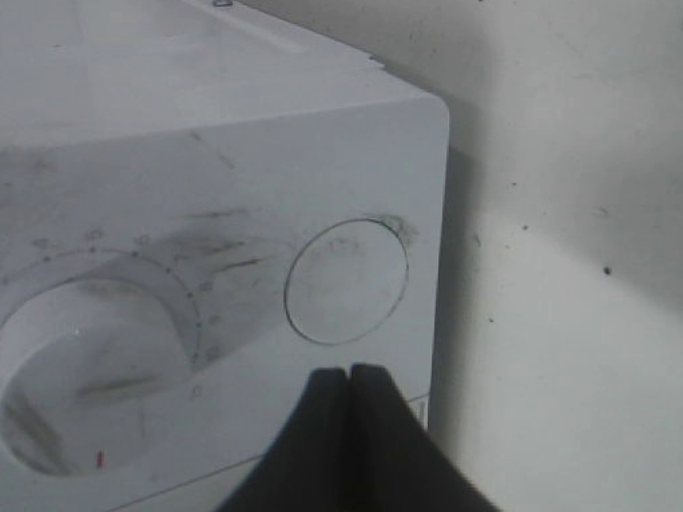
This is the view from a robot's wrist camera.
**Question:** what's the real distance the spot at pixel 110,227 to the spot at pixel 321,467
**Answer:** 7.6cm

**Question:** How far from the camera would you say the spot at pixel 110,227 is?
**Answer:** 13.7cm

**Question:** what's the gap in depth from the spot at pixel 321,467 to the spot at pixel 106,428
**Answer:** 5.1cm

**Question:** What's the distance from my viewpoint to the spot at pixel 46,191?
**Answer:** 12.8cm

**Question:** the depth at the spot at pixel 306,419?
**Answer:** 9.6cm

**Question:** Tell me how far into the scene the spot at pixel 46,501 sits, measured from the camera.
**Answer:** 15.6cm

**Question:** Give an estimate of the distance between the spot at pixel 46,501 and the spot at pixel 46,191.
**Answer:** 7.5cm

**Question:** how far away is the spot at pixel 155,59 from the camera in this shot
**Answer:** 18.9cm

